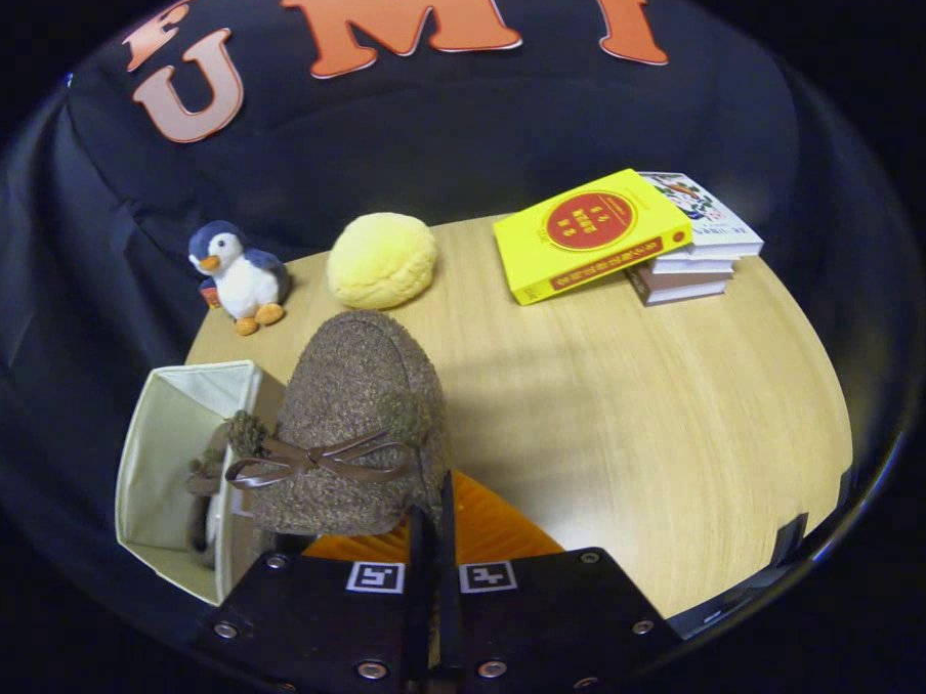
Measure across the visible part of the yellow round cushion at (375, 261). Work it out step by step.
Physical size: about 15.7 cm
Edges: (327, 261), (436, 261)
Apparent size = 436 - 327 = 109 px
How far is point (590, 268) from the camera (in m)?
0.386
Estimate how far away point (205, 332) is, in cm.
59.4
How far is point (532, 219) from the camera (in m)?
0.483
